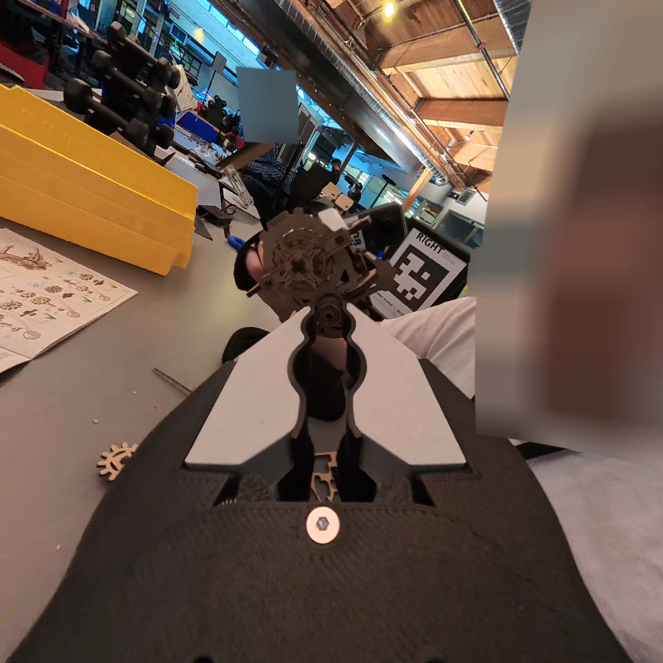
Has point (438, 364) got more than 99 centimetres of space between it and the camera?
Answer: No
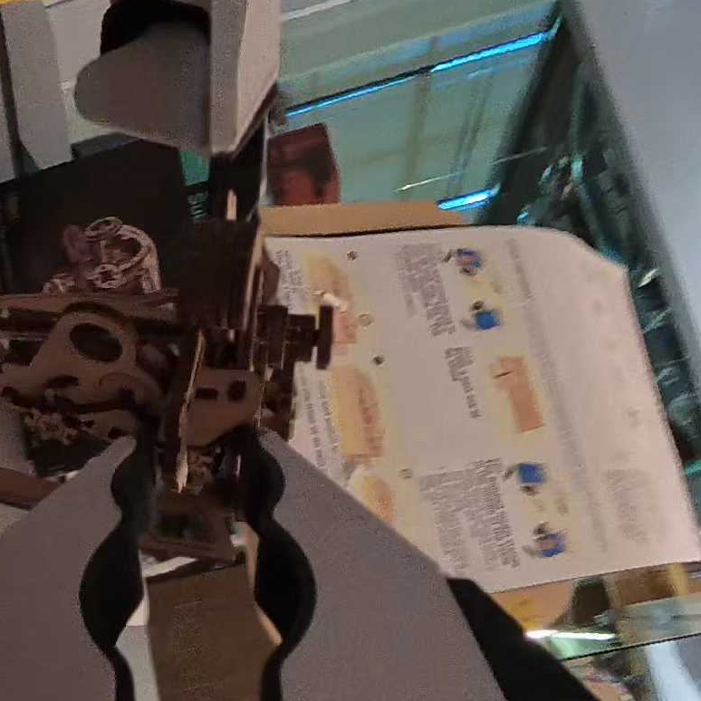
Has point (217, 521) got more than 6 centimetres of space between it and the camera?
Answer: Yes
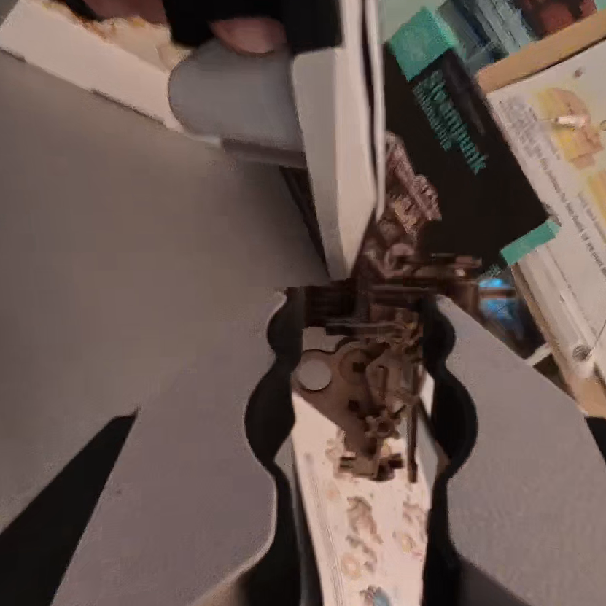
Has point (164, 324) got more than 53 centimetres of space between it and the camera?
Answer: No
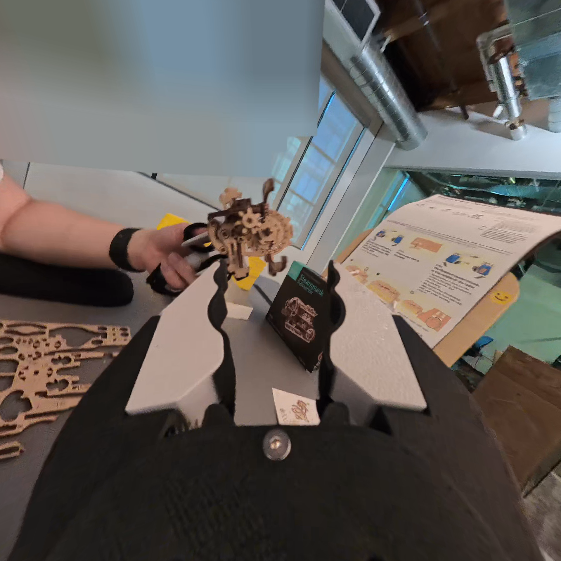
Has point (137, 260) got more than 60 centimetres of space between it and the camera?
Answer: No
